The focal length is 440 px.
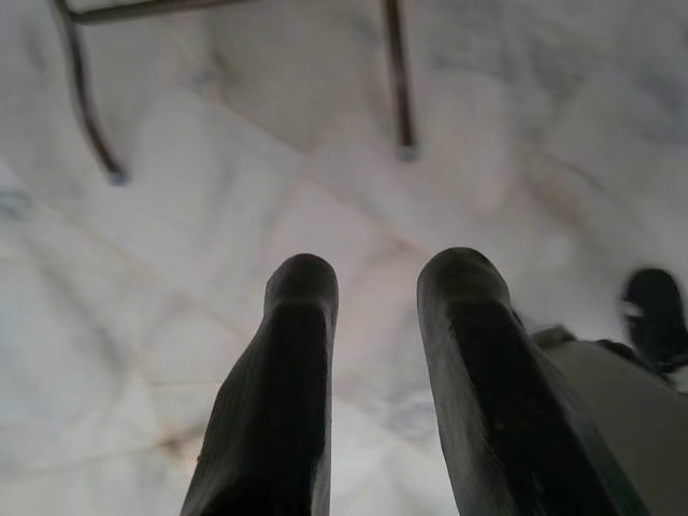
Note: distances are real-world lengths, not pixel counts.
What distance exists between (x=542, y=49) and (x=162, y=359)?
64.7cm

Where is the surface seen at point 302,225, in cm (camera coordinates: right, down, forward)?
(-6.2, -4.3, 57.6)

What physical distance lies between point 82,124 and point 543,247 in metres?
0.64

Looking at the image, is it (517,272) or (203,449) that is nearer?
(203,449)

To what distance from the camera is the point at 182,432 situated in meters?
0.64

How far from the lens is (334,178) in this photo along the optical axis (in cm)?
56.6

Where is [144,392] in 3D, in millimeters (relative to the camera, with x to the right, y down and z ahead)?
(-301, 198, 638)

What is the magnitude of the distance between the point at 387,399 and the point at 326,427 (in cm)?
54.8

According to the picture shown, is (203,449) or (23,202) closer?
(203,449)

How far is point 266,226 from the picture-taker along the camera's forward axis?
0.58 metres

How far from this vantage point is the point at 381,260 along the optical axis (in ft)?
1.85

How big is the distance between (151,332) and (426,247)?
406 millimetres

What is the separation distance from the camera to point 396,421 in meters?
0.58

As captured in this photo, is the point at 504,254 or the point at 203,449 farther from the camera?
the point at 504,254

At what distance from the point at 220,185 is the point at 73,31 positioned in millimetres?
286

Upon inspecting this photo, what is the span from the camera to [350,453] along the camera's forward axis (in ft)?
1.96

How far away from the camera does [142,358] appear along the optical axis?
0.63 m

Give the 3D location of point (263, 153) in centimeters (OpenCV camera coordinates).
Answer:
(-11.4, -13.9, 58.1)

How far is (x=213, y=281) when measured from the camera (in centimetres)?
60.1

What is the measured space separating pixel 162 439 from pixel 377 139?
0.53m

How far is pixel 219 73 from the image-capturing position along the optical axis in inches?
23.23
